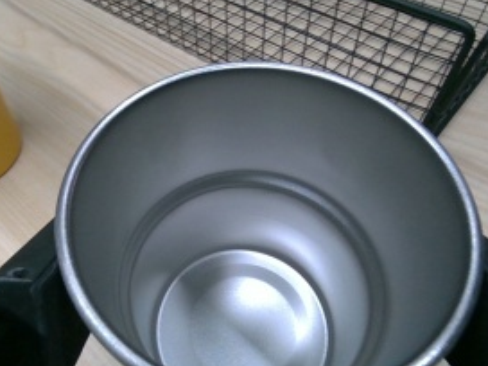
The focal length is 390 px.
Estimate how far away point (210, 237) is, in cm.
12.7
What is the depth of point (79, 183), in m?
0.075
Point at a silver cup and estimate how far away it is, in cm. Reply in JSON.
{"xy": [268, 226], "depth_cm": 12.4}
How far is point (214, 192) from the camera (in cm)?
11.6
